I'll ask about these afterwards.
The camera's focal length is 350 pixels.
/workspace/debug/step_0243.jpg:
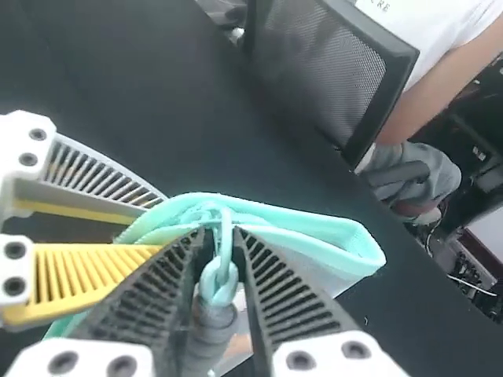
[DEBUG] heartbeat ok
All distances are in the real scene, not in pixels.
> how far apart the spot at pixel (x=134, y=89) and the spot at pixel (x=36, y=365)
Approximately 422 mm.
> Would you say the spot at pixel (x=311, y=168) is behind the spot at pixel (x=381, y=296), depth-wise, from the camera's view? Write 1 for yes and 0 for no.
1
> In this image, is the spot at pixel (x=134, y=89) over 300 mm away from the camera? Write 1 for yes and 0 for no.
1
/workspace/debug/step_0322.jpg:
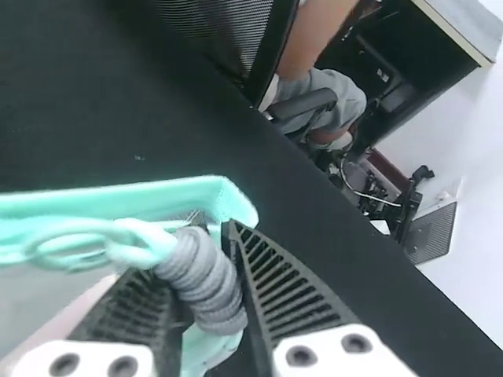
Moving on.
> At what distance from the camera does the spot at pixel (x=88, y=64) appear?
372 mm.
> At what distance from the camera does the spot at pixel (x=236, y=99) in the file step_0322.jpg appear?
It's roughly 444 mm from the lens.
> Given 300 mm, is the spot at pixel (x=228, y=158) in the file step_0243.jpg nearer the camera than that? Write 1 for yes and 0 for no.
0
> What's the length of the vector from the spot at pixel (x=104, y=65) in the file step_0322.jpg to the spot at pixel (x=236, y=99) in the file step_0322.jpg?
Straight line: 152 mm.
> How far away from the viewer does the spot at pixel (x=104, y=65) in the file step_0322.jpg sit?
Approximately 381 mm.
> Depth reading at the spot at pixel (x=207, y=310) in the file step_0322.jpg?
About 109 mm.
